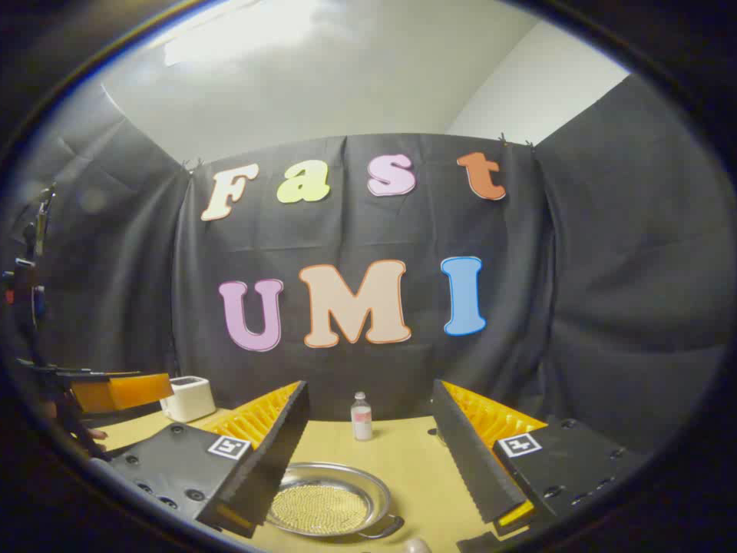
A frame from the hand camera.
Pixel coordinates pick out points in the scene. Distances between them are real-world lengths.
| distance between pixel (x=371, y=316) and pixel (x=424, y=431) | 18.8 in |
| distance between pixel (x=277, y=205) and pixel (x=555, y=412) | 56.0 in |
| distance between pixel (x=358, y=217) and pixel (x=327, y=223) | 4.6 in |
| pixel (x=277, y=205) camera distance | 35.7 in |
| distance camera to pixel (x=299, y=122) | 59.8 in |
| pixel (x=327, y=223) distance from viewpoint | 34.5 in |
